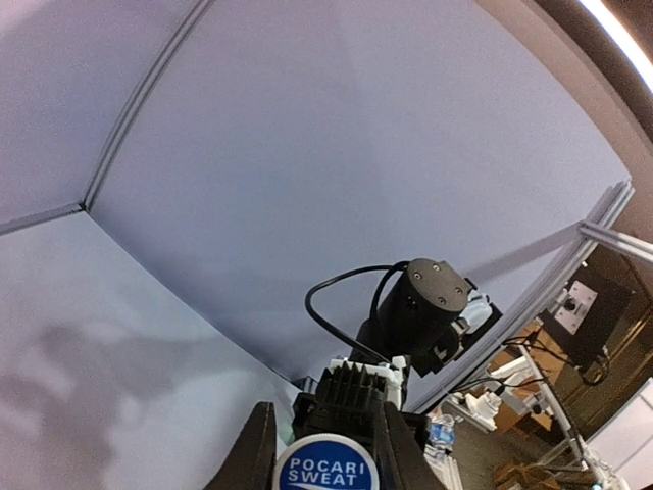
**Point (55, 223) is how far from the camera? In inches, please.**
24.2 in

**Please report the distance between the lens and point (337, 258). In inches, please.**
29.3 in

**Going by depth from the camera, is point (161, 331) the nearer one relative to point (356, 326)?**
yes

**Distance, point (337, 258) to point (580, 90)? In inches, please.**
87.3 in

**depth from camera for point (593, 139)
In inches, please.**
24.3 in

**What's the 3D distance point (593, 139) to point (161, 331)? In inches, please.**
40.8 in

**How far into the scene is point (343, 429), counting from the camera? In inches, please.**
8.3 in

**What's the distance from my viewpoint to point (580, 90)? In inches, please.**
68.6 in

